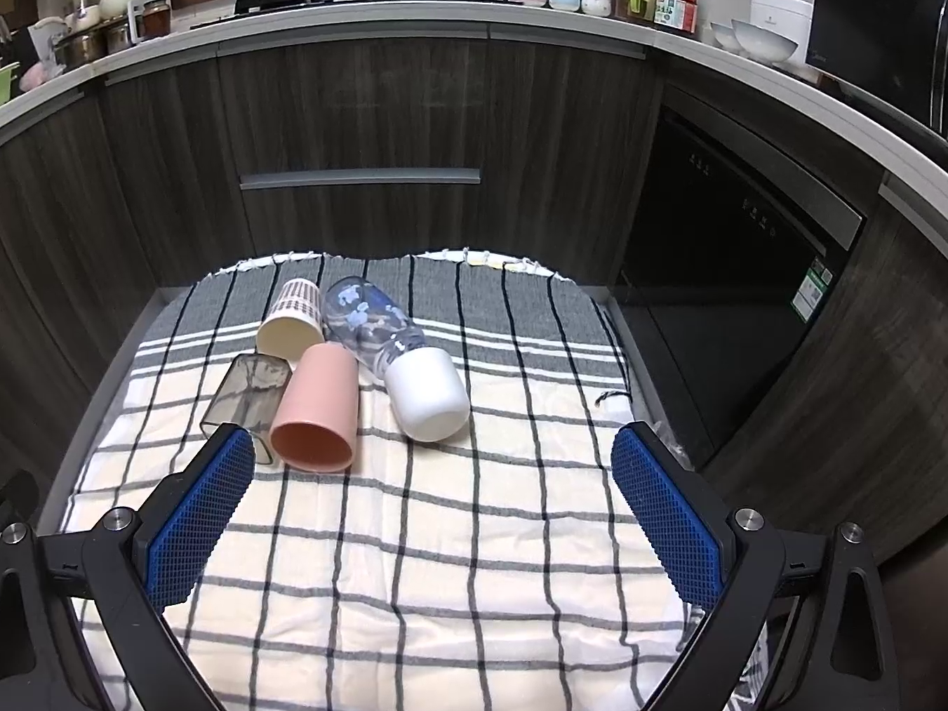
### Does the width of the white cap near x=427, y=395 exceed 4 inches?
no

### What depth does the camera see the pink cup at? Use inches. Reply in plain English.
From the viewpoint of this photo, the pink cup is 13.6 inches away.

